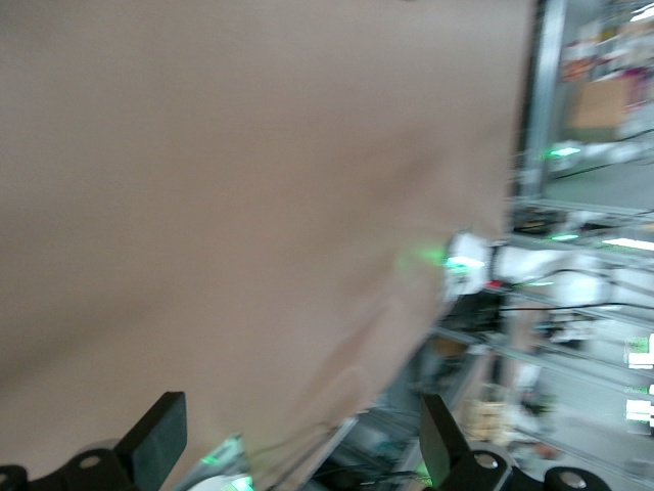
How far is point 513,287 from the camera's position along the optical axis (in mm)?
1163

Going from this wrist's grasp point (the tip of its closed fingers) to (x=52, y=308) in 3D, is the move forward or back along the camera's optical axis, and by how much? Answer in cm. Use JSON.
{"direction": "forward", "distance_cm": 20.7}

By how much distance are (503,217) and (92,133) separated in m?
1.76

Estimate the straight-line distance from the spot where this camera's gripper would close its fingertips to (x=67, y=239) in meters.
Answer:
0.32

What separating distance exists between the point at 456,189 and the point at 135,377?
3.412 feet

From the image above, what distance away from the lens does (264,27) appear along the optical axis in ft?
1.67

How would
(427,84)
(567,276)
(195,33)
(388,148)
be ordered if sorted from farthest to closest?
(567,276) → (427,84) → (388,148) → (195,33)

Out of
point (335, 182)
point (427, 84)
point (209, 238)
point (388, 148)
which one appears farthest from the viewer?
point (427, 84)

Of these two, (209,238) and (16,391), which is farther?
(209,238)

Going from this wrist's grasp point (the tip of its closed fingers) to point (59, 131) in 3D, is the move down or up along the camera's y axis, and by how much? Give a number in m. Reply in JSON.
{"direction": "up", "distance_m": 0.167}

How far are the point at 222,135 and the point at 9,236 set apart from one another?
0.802 feet

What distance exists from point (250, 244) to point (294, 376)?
284 mm

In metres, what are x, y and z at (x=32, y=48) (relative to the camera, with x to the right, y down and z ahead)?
(-0.244, -0.164, 0.322)

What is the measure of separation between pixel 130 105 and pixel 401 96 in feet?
1.92

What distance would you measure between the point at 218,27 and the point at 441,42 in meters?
0.67

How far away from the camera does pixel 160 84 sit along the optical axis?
0.41m

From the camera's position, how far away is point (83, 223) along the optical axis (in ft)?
1.24

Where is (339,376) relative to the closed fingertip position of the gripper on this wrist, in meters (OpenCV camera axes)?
(0.031, 0.211, 0.687)

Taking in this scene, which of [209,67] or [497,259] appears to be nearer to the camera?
[209,67]

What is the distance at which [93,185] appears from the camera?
37.9 cm

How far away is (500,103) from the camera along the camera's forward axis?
4.721ft

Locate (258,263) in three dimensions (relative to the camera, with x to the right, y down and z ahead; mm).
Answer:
(-106, 20, 582)

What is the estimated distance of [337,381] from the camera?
2.773 feet

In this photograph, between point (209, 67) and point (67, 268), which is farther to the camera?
point (209, 67)

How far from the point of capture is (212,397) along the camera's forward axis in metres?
0.56

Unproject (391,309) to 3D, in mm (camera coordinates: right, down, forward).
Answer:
(156, 150, 1001)

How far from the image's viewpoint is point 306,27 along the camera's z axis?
0.57 meters
